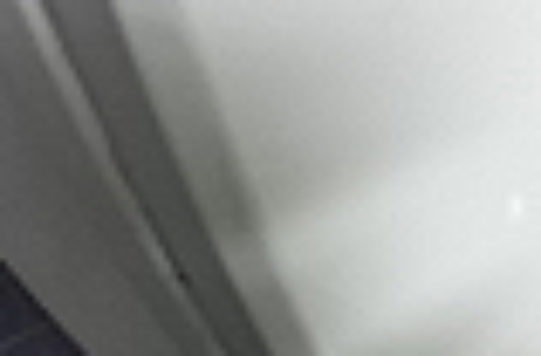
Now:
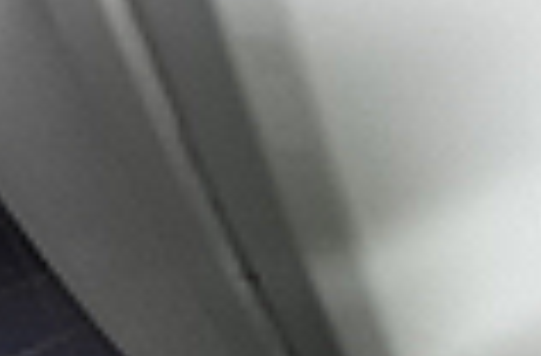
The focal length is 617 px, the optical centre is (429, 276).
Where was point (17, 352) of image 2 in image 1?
out of view
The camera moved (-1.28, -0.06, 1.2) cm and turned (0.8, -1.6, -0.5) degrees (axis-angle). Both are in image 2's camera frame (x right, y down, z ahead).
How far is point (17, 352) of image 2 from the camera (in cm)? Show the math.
Same point in image 1: out of view, so can't triangulate
Depth by eye ≈ 48.2 cm
